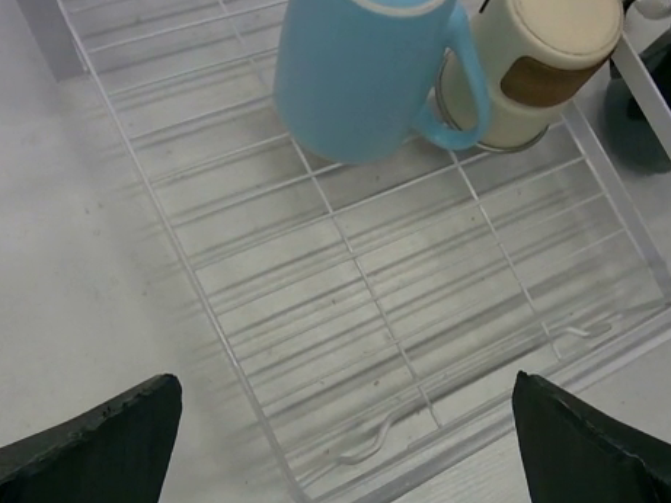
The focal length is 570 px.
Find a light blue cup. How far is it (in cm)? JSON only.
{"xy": [368, 34], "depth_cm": 23.0}
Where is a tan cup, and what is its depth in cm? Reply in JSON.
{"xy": [546, 26], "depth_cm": 26.3}
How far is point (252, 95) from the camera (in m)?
0.36
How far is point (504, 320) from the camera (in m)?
0.38
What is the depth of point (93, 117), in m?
0.34
